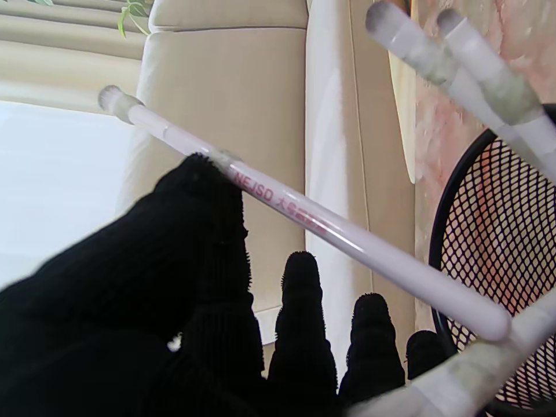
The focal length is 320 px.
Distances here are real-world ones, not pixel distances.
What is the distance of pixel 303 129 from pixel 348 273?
0.668 feet

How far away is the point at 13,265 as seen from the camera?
33.1cm

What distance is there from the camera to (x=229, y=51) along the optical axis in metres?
0.46

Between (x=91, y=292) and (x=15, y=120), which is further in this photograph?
(x=15, y=120)

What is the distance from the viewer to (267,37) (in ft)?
1.55

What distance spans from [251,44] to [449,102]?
0.935 feet

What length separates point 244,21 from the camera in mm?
474

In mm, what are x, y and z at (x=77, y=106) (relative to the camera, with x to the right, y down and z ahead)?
(-252, -127, 406)

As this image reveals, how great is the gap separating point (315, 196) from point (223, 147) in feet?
0.44

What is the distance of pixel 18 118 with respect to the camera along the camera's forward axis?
39.2cm

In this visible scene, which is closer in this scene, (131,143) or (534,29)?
(534,29)

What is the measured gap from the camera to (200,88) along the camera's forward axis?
0.43 metres

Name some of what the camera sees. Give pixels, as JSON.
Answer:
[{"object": "pale brush", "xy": [314, 220]}]

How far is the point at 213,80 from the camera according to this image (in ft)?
1.44

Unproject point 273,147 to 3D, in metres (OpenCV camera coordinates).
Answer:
(-0.006, -0.081, 0.423)

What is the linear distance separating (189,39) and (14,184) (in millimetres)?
285

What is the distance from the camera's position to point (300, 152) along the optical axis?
42.9 centimetres

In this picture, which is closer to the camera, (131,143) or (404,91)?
(131,143)
